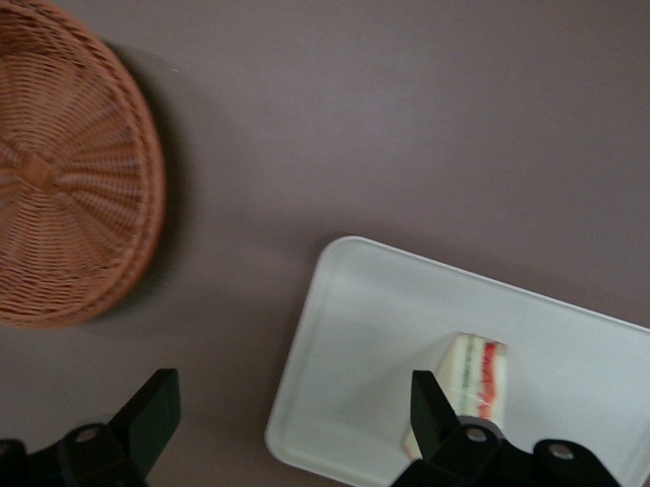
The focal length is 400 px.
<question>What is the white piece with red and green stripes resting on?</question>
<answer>A white tray</answer>
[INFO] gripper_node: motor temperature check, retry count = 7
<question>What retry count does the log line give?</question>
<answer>The log line gives a retry count of 7.</answer>
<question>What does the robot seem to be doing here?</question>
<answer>Picking up or placing a sandwich-like item</answer>
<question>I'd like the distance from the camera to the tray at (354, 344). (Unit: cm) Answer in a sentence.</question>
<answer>It's roughly 40.2 cm from the lens.</answer>
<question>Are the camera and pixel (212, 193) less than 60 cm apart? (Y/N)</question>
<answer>Y</answer>
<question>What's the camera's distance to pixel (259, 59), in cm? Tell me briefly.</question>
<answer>Estimated at 35.3 cm.</answer>
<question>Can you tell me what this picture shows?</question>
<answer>A round woven basket and a white tray holding a small sandwich-like item sit on a grey-brown surface, with black gripper parts at the bottom edge.</answer>
